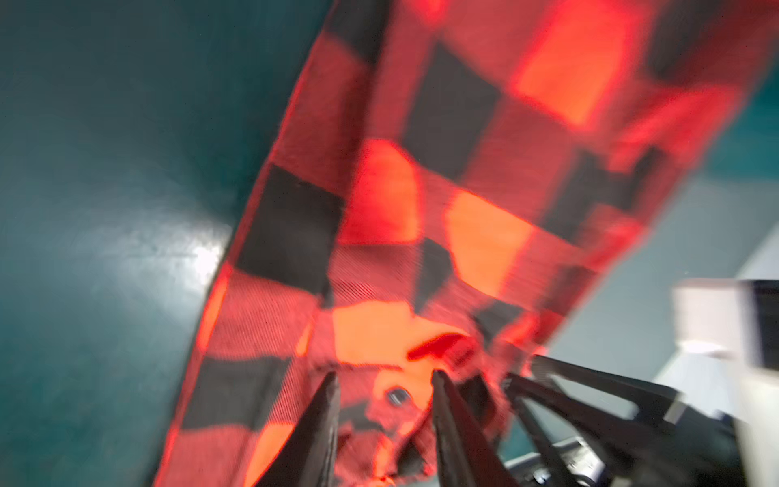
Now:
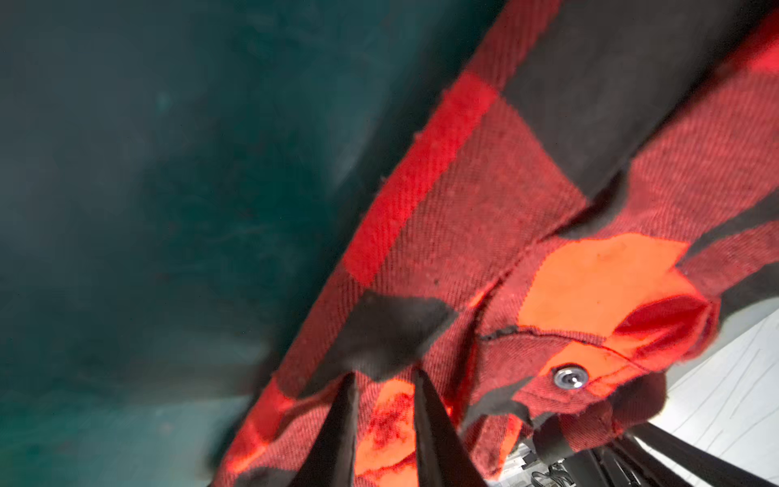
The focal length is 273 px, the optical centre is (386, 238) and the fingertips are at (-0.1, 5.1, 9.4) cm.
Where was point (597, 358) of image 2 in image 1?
[408, 380]
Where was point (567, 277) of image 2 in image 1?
[351, 328]
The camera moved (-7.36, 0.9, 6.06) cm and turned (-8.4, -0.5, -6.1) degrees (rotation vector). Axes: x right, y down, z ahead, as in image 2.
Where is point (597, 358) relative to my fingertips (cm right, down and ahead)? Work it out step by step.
Same point in image 1: (408, 380)
Lens distortion: small
Corrected for the turn = (408, 380) rotated by (8.4, 0.5, 6.1) degrees = (397, 334)
Shift in x = 397 - 597 = -200 px
Pixels from centre = 397 - 386 = 11 px
Depth = (focal length * move right - pixels from centre * move ahead) / shift = (273 * (-7.36) - 11 * 6.06) / (-200) = (-2009.28 - 66.66) / (-200) = -2075.94 / (-200) = 10.4 cm
Right of the camera ≈ 8.1 cm
Down from the camera ≈ 4.3 cm
From the fingertips = (right, down, depth) - fingertips = (8.1, 4.3, 10.4) - (-0.1, 5.1, 9.4) = (8.2, -0.8, 1.0) cm
Between the fingers? no
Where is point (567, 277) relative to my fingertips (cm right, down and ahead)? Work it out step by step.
Same point in image 1: (351, 328)
Lens distortion: small
Corrected for the turn = (351, 328) rotated by (8.4, 0.5, 6.1) degrees = (348, 281)
Shift in x = 348 - 567 = -219 px
Pixels from centre = 348 - 386 = -38 px
Depth = (focal length * move right - pixels from centre * move ahead) / shift = (273 * (-7.36) - (-38) * 6.06) / (-219) = (-2009.28 - (-230.28)) / (-219) = -1779 / (-219) = 8.1 cm
Right of the camera = (x - centre x) * depth / focal length = (567 - 386) * 8.1 / 273 = 5.4 cm
Down from the camera = (y - centre y) * depth / focal length = (277 - 238) * 8.1 / 273 = 1.2 cm
From the fingertips = (right, down, depth) - fingertips = (5.4, 1.2, 8.1) - (-0.1, 5.1, 9.4) = (5.5, -3.9, -1.3) cm
Between the fingers? no
